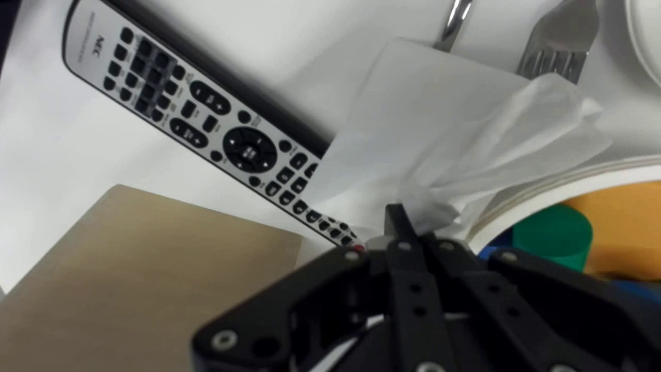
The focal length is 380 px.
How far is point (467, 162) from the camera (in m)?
0.144
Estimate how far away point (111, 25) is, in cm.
16.4
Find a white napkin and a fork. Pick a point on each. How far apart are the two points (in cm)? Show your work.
White napkin: pixel (430, 167), depth ≈ 15.0 cm
Fork: pixel (563, 35), depth ≈ 15.6 cm
Difference in the image plane ≈ 7.9 cm
Depth difference = 15.6 - 15.0 = 0.6 cm
Total distance = √(difference in the image plane² + depth difference²) = √(7.9² + 0.6²) = 7.9 cm
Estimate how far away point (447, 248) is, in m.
0.126
